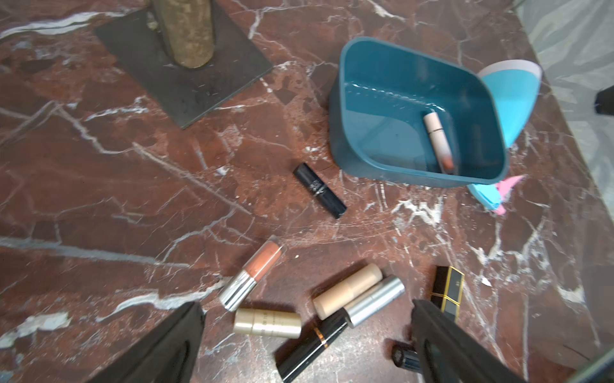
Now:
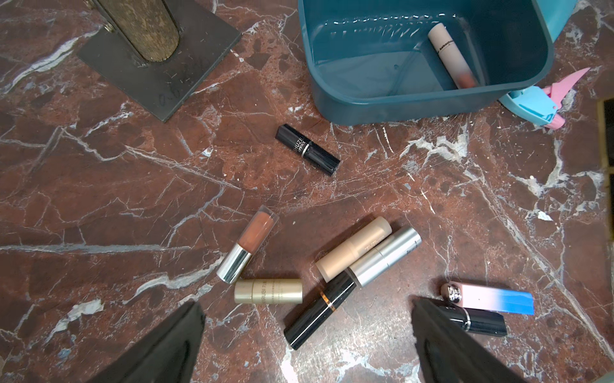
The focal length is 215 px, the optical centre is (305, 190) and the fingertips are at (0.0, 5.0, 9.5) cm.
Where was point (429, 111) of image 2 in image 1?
[418, 182]
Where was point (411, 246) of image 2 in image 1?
[396, 294]
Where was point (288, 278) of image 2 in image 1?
[285, 311]
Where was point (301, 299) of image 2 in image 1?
[299, 334]
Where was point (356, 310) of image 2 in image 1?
[341, 349]
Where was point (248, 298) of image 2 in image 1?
[248, 328]
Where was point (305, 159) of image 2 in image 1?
[315, 198]
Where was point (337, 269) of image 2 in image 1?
[333, 307]
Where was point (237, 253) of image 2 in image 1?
[242, 279]
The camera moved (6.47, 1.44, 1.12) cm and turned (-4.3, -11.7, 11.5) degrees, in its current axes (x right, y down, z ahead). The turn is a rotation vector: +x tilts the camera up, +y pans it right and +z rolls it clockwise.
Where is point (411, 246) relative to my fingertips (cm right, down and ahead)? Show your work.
Match in image 1: (396, 294)
Lens distortion: small
Without the rotation = (396, 294) rotated by (4.3, 11.7, -11.5) degrees = (469, 260)
Shift in x = 469 − 411 = 58 px
Pixels from centre = 469 − 305 = 164 px
Depth = (focal length × move right − pixels from centre × move ahead) / shift = (215 × 6.47 − 164 × 1.12) / 58 = (1391.05 − 183.68) / 58 = 1207.37 / 58 = 20.8 cm
Right of the camera ≈ 10.3 cm
Down from the camera ≈ 5.1 cm
Offset = (right, down, depth) − fingertips = (10.3, 5.1, 20.8) − (0.0, 5.0, 9.5) = (10.3, 0.1, 11.3) cm
Is that point where the fingertips would close? no
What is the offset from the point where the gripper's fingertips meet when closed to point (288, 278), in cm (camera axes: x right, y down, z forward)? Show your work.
Match in image 1: (285, 311)
Lens distortion: small
Without the rotation = (285, 311) rotated by (4.3, 11.7, -11.5) degrees = (351, 289)
Shift in x = 351 − 288 = 63 px
Pixels from centre = 351 − 305 = 46 px
Depth = (focal length × move right − pixels from centre × move ahead) / shift = (215 × 6.47 − 46 × 1.12) / 63 = (1391.05 − 51.52) / 63 = 1339.53 / 63 = 21.3 cm
Right of the camera ≈ -1.7 cm
Down from the camera ≈ 8.1 cm
Offset = (right, down, depth) − fingertips = (-1.7, 8.1, 21.3) − (0.0, 5.0, 9.5) = (-1.7, 3.1, 11.8) cm
Is that point where the fingertips would close? no
